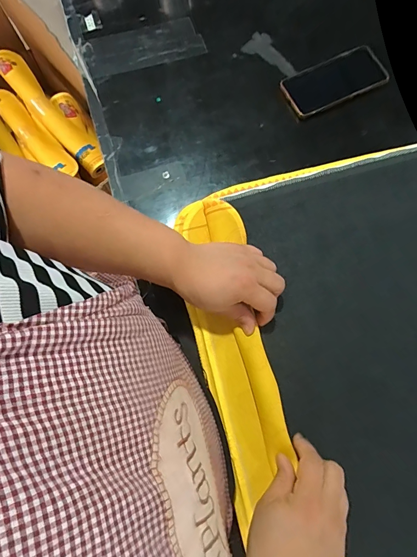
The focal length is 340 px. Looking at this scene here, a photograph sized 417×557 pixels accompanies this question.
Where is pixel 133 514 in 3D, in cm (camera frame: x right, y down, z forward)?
(-3.8, 12.0, 17.2)

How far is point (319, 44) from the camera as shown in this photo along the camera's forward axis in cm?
60.8

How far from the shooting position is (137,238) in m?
0.354

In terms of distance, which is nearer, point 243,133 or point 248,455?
point 248,455

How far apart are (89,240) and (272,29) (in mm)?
548

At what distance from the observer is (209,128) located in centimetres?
55.3

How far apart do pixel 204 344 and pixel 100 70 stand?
1.655 ft

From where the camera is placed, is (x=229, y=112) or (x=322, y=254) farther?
(x=229, y=112)

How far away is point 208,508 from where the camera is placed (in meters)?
0.231

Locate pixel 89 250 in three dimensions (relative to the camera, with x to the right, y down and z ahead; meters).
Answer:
(-0.119, -0.028, 0.338)

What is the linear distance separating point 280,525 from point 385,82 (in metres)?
0.638

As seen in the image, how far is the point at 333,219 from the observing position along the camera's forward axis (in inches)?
17.98

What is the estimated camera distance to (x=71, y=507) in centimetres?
14.8

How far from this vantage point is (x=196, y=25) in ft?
1.955

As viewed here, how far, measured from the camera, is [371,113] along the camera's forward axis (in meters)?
0.543

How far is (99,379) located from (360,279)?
36.0 centimetres

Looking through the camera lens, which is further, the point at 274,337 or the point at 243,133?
the point at 243,133

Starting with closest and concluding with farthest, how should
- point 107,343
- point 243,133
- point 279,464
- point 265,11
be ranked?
point 107,343, point 279,464, point 243,133, point 265,11

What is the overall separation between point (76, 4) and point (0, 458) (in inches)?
29.92

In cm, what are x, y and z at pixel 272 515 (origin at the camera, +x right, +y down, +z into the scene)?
(5.9, 22.0, 31.4)

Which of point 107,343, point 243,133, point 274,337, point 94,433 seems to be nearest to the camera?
point 94,433

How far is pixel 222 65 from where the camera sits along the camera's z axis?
58.2cm

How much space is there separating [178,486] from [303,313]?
0.273m
